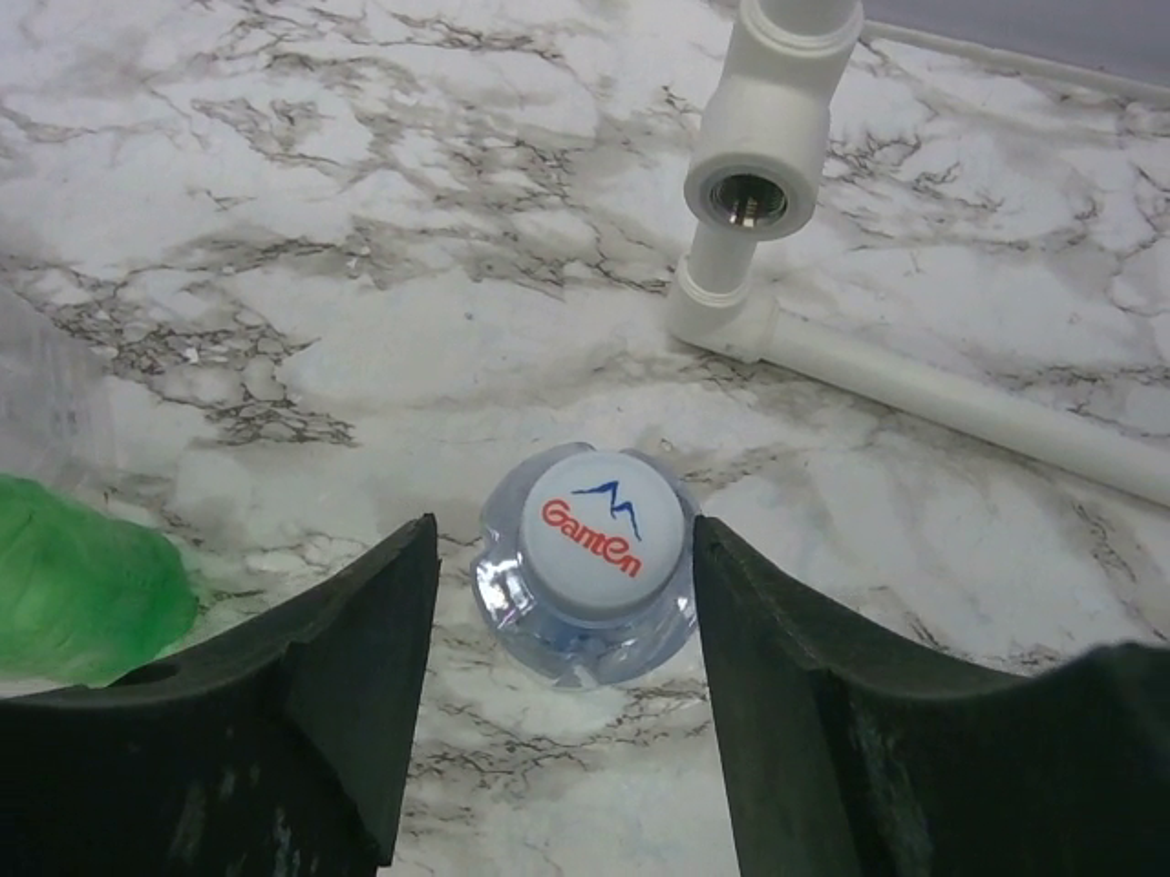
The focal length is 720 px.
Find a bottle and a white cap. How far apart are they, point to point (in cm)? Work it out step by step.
Bottle: pixel (582, 583), depth: about 13.1 cm
White cap: pixel (604, 521), depth: about 13.4 cm
Gap in the image plane: about 1.2 cm
Depth gap = 13.4 - 13.1 = 0.3 cm
Distance = sqrt(gap in the image plane^2 + depth gap^2) = sqrt(1.2^2 + 0.3^2) = 1.2 cm
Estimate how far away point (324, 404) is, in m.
0.330
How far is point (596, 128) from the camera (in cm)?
39.4
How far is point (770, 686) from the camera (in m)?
0.081
